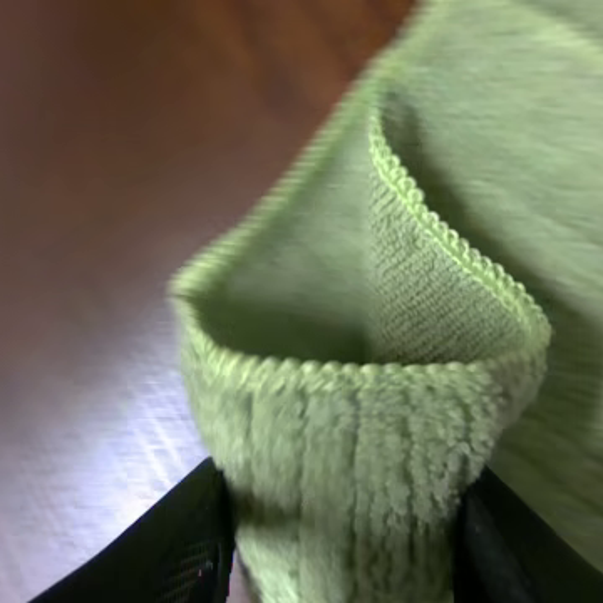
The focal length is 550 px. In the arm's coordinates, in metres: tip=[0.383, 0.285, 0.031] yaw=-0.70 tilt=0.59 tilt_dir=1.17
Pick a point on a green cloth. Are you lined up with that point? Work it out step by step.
Green cloth: pixel (573, 149)
Where the gripper would land: (335, 498)
Offset right in the image ≈ 0.049 m
Offset up in the image ≈ 0.071 m
Image right, in the arm's axes = (cos(yaw), sin(yaw)) = (cos(-0.70), sin(-0.70)) = (0.765, -0.644)
Image up, in the arm's axes = (-sin(yaw), cos(yaw)) = (0.644, 0.765)
Move = offset right * image right + offset up * image up = 0.049 * (0.765, -0.644) + 0.071 * (0.644, 0.765) = (0.083, 0.023) m
Target = tip + move = (0.383, 0.285) + (0.083, 0.023) = (0.466, 0.308) m
Distance to move = sqrt(0.083^2 + 0.023^2) = 0.086 m
Lined up (within 0.02 m)? 0.086 >= 0.02, so no
